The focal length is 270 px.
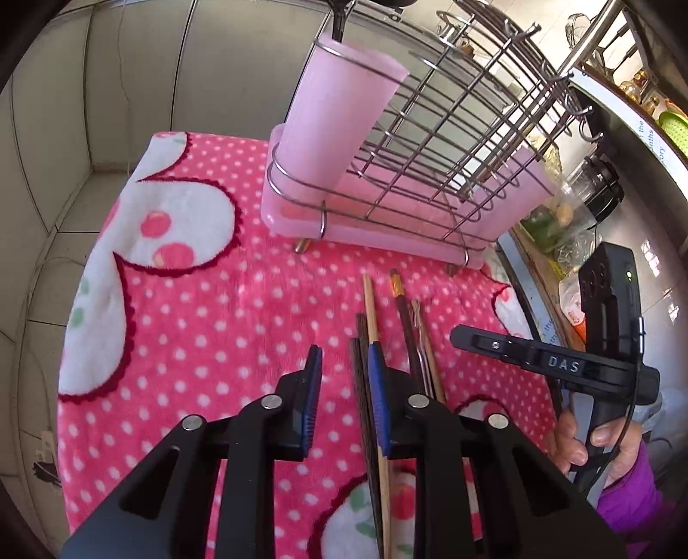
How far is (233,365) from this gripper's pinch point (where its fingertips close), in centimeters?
7.7

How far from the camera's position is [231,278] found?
0.186m

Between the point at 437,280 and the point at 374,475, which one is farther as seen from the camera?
the point at 437,280

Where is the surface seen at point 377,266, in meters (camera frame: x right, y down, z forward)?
(0.033, -0.017, 0.258)

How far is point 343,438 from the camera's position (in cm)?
15.7

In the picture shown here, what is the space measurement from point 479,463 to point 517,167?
233mm

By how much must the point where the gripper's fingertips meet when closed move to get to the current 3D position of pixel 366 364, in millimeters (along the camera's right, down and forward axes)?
(17, 24, 56)

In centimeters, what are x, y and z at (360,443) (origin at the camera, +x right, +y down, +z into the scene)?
(1.1, 11.0, 15.9)

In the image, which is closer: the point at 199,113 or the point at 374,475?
the point at 374,475

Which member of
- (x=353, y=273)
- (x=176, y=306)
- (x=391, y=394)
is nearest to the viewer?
(x=391, y=394)

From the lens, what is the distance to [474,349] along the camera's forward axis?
0.181m

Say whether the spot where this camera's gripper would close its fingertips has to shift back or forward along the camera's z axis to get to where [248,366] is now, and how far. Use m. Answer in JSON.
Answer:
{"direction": "forward", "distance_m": 0.028}

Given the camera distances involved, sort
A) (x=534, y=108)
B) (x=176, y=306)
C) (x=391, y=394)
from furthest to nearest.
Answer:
(x=534, y=108) > (x=176, y=306) > (x=391, y=394)

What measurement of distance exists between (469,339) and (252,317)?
0.162 meters

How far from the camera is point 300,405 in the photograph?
78 millimetres

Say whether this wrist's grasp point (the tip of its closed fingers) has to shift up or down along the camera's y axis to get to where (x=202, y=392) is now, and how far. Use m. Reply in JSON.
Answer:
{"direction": "down", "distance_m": 0.032}

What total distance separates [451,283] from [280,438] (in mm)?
275

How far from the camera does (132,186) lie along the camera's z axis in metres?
0.181

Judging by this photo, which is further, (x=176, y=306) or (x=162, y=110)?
(x=162, y=110)

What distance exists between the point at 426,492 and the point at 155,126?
3.374 feet

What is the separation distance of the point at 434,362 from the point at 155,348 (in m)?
0.218

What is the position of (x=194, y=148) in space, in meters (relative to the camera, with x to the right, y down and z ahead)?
(-0.170, -0.154, 0.237)

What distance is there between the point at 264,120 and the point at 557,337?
0.970 metres

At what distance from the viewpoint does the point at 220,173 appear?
237mm

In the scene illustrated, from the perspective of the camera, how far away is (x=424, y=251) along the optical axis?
0.255 metres

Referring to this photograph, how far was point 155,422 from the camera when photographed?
11.3 cm

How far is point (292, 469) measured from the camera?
0.430 feet
